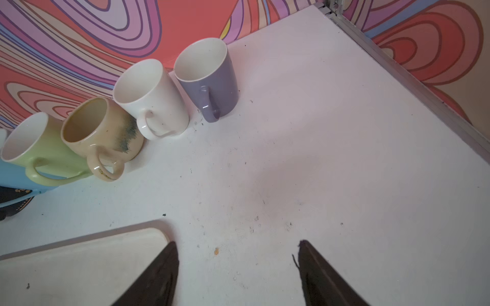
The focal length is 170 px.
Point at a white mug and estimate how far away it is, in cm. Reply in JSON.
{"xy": [148, 79], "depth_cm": 27.4}
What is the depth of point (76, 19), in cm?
33.5
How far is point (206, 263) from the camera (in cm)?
21.2
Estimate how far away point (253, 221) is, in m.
0.218
